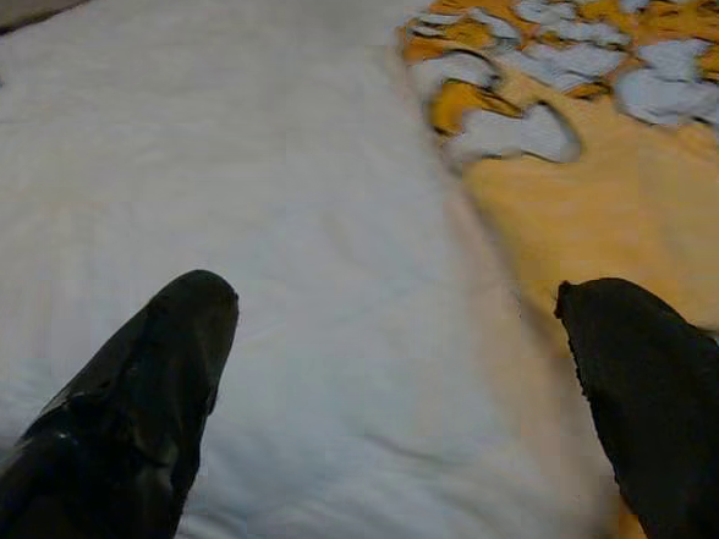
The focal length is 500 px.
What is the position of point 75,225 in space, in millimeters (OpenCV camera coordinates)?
(-221, -34, 386)

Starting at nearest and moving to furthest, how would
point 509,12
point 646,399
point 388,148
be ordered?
point 646,399
point 388,148
point 509,12

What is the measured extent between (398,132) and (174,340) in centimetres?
41.2

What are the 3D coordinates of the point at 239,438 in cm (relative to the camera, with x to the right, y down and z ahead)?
(-6.5, 9.2, 27.3)

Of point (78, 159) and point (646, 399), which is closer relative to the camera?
point (646, 399)

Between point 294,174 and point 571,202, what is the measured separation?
8.92 inches

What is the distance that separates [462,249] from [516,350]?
8.3 cm

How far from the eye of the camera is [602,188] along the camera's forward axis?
0.303 metres

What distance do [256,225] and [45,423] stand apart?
323 millimetres

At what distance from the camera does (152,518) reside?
0.212 ft

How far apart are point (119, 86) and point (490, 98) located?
1.383ft

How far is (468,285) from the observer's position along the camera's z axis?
1.050ft

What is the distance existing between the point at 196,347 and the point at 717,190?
1.185 ft

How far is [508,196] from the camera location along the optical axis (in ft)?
1.030

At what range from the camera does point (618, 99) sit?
45.5 cm

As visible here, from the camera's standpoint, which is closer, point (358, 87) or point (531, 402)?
point (531, 402)

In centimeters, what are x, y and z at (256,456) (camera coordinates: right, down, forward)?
(-5.5, 10.0, 26.8)

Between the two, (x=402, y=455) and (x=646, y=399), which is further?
(x=402, y=455)

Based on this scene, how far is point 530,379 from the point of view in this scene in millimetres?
276

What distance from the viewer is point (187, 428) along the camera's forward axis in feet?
0.246

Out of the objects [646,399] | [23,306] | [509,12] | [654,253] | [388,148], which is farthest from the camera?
[509,12]

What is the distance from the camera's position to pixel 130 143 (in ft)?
1.552

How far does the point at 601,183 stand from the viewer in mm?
309
